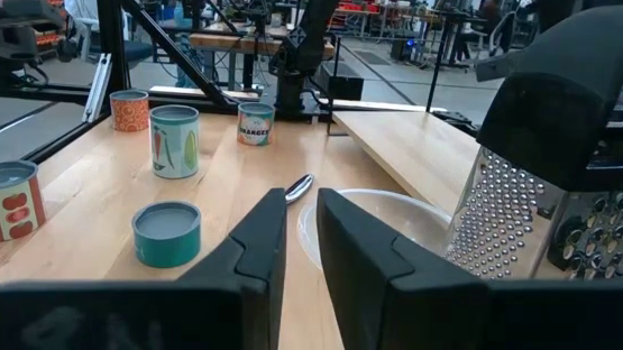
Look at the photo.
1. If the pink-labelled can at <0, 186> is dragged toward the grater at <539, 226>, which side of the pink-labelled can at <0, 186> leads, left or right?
Right.
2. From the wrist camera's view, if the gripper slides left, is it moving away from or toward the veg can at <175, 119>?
Toward.
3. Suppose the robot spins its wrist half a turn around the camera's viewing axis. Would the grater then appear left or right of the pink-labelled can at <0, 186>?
Left.
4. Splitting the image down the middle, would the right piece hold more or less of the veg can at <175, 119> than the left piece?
Less.
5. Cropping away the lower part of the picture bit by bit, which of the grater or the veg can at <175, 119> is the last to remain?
The veg can.
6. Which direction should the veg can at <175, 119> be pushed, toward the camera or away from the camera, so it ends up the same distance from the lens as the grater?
Toward the camera.
